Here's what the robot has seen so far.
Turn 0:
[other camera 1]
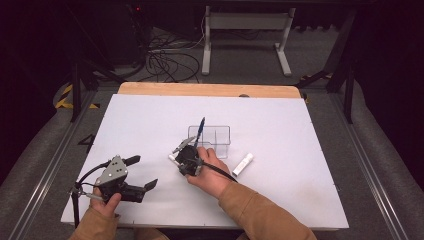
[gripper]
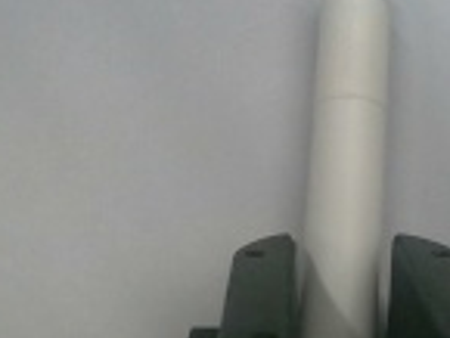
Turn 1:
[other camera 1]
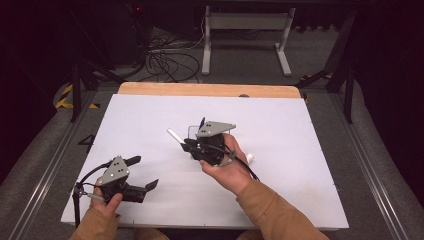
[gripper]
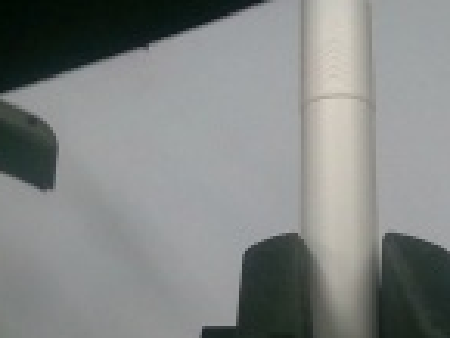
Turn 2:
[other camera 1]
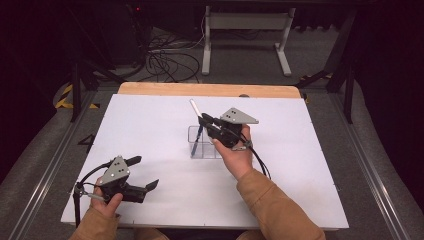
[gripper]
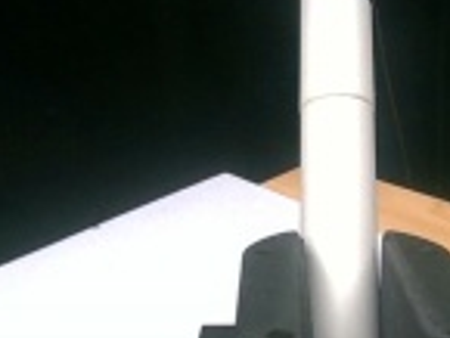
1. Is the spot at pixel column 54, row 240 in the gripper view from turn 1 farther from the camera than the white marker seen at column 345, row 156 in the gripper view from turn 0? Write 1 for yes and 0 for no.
1
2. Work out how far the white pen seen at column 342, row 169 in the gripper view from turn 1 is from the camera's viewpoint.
92 mm.
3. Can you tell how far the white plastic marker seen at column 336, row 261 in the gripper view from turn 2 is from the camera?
88 mm.
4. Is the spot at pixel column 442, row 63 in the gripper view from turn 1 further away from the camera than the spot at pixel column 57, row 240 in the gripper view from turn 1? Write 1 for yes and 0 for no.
1
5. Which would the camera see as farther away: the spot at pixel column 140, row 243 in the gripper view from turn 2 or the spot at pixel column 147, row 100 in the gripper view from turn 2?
The spot at pixel column 147, row 100 in the gripper view from turn 2.
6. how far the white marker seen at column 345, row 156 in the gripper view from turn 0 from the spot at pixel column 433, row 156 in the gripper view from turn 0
21 mm.
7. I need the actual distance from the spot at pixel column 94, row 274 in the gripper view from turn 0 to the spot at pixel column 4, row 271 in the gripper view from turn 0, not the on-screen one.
16 mm.
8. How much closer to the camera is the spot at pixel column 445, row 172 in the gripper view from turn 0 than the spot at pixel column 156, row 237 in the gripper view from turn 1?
199 mm.
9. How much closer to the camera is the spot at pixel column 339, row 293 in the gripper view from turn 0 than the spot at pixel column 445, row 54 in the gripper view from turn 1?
322 mm.
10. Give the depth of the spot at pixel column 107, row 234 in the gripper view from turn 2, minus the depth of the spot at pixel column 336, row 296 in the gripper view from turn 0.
416 mm.
